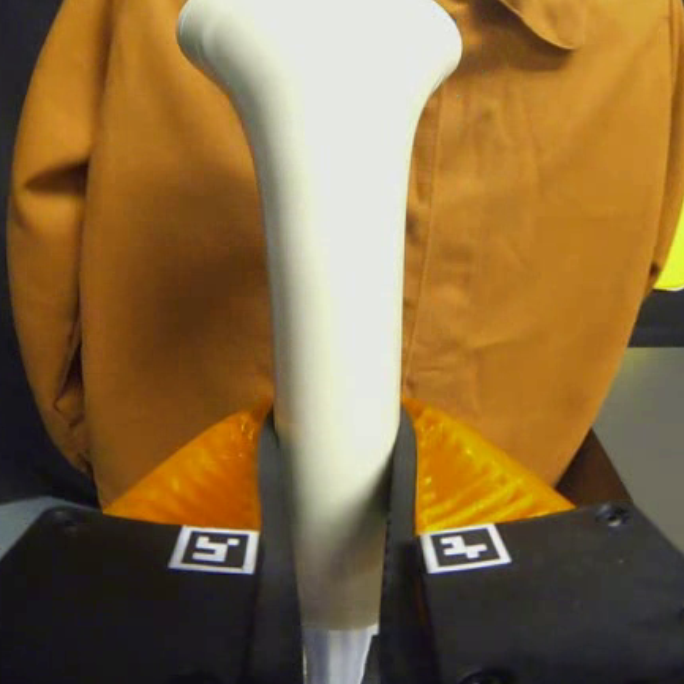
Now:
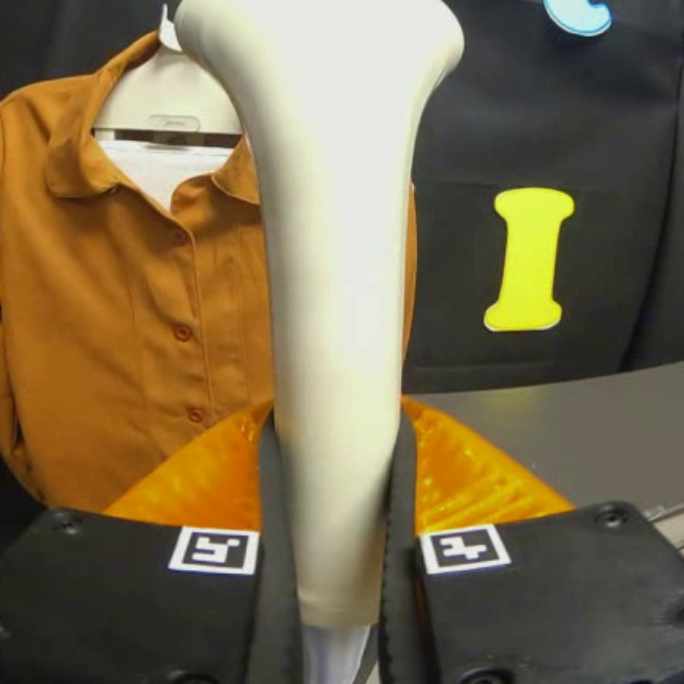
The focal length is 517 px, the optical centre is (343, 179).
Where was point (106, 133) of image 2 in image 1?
out of view
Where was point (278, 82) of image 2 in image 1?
moved
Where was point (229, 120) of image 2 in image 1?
out of view
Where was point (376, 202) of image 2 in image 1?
moved
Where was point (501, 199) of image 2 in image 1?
hidden
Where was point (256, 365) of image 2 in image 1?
[490, 283]
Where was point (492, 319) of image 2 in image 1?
hidden
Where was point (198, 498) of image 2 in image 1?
on the gripper
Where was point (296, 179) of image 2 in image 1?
moved
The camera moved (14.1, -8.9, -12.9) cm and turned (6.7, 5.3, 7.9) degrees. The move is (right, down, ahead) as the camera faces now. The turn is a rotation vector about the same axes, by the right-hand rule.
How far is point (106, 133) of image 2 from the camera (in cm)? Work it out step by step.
In image 1: out of view, so can't triangulate
Depth ≈ 41.9 cm
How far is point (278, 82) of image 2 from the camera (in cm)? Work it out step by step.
In image 1: it moved, so can't triangulate
Depth ≈ 11.3 cm
